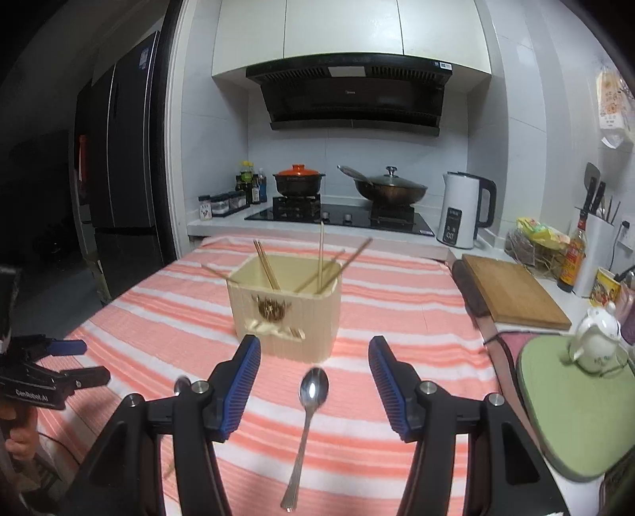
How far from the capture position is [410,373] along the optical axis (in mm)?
80

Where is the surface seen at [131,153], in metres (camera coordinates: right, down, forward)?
(-0.877, -0.582, 0.824)

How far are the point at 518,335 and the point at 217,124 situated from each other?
4.524 feet

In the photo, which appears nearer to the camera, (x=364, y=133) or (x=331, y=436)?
(x=331, y=436)

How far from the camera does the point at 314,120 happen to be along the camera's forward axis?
1095 millimetres

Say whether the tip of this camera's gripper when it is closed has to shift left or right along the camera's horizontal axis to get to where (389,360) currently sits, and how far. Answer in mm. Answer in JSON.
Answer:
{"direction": "right", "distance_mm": 29}

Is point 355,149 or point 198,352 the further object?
point 355,149

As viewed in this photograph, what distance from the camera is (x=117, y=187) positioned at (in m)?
0.939

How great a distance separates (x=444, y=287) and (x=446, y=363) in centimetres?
28.2

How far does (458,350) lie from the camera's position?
1.165 feet

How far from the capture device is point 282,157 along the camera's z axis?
4.262ft

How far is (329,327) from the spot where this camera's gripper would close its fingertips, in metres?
0.222

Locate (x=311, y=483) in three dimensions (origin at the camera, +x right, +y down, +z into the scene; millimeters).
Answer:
(-2, 224, 190)

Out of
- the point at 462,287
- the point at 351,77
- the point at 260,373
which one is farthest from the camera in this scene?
the point at 351,77

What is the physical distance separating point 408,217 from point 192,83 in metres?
1.127

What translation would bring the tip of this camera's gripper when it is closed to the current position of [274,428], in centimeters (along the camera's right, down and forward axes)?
(-4.9, 15.5, 12.7)

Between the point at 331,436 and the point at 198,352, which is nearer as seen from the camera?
the point at 331,436

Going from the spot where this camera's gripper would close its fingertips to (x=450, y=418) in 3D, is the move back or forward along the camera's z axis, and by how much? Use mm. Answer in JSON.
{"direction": "back", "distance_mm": 73}

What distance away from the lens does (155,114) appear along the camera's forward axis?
0.689 metres

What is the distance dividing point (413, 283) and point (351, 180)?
860mm

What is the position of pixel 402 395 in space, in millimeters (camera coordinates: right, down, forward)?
(30, 40, 70)

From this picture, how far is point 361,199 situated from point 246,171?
66.3cm

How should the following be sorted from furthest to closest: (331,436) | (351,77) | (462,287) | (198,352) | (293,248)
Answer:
(351,77)
(293,248)
(462,287)
(198,352)
(331,436)

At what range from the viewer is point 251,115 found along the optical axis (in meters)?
1.220

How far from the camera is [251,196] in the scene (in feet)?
4.245

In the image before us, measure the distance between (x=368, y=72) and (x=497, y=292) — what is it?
99.2 cm

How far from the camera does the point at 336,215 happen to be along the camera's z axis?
1.032m
